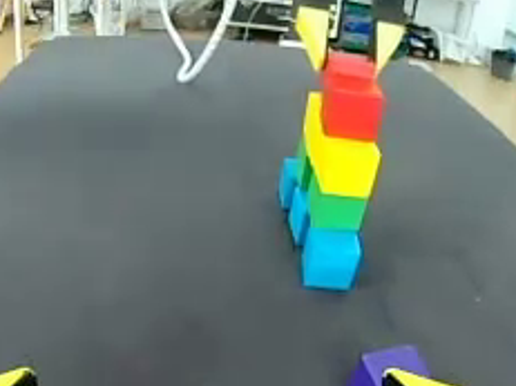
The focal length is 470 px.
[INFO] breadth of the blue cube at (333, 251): 1.4 in.
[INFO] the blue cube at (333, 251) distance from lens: 10.9 in.
